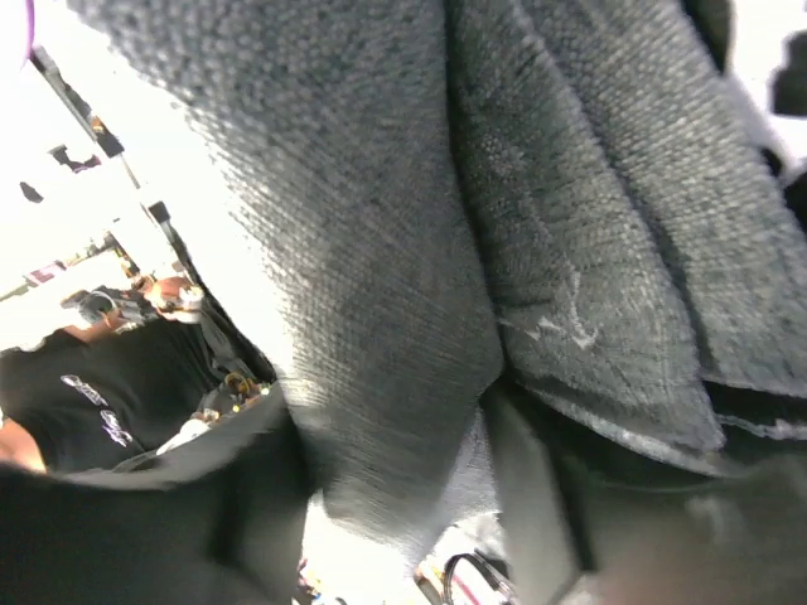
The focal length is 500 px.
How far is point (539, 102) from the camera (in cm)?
6.7
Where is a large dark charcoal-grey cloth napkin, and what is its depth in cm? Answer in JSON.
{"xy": [460, 177], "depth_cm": 8.1}
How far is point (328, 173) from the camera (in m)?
0.07
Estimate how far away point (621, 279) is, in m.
0.07
